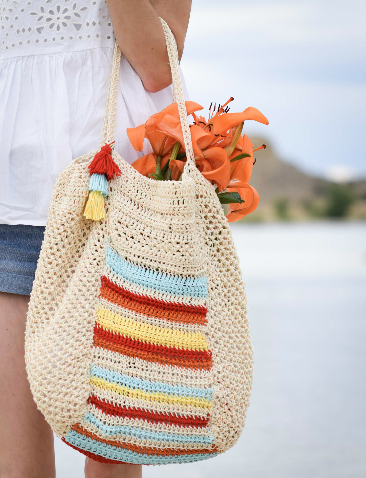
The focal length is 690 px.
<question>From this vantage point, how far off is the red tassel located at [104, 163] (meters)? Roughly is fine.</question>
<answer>1.03</answer>
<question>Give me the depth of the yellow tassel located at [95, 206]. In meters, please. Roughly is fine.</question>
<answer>1.02</answer>
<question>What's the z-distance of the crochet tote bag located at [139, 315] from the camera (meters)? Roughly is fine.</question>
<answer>1.03</answer>
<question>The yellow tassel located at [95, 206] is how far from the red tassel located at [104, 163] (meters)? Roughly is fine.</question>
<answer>0.07</answer>
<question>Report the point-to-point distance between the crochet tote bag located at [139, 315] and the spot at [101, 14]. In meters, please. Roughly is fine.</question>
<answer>0.48</answer>
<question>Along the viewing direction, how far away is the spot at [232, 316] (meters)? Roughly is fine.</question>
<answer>1.09</answer>
